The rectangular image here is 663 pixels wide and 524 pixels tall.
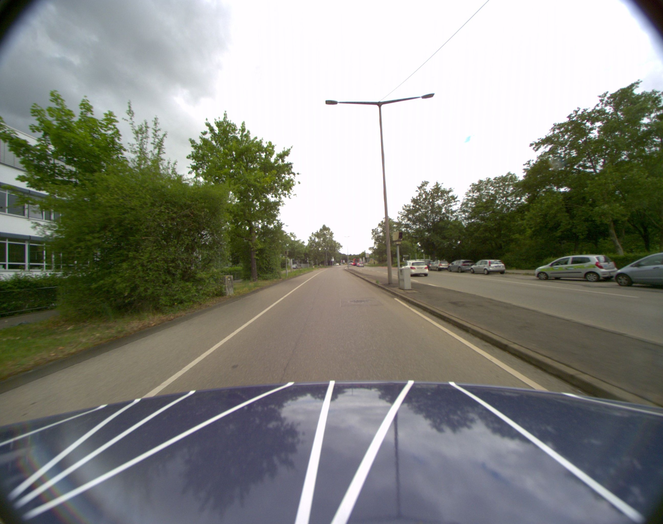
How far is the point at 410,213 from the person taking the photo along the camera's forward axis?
42.7m

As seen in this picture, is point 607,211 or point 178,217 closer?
point 178,217

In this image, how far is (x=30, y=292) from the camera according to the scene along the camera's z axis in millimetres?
8914

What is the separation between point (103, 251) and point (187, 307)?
3.55 meters

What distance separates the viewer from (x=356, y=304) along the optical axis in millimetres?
9611

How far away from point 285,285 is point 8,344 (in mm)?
13599

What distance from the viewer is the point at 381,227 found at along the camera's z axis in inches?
3144

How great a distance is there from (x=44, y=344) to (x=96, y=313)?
1.15 m

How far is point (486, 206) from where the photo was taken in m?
35.4

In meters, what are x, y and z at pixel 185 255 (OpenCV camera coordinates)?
(-5.17, -0.32, 8.15)

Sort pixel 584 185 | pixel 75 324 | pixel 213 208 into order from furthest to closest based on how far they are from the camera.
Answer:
pixel 584 185, pixel 213 208, pixel 75 324

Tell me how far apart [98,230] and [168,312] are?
3021mm

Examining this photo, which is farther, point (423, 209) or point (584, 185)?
point (423, 209)

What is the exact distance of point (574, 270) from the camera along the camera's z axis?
1405 centimetres

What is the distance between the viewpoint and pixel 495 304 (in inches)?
346

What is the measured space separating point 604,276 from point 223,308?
64.9 feet

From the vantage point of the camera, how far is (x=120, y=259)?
595cm

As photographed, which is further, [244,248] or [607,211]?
[607,211]

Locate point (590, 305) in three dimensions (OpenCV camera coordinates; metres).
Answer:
(8.84, 1.41, 8.00)

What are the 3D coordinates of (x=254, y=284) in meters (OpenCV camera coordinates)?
(-5.91, 1.47, 17.56)

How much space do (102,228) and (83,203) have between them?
879 mm

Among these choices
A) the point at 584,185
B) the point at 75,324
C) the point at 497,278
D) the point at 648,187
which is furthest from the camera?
the point at 584,185

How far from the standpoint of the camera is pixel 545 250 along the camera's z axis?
31.7 metres
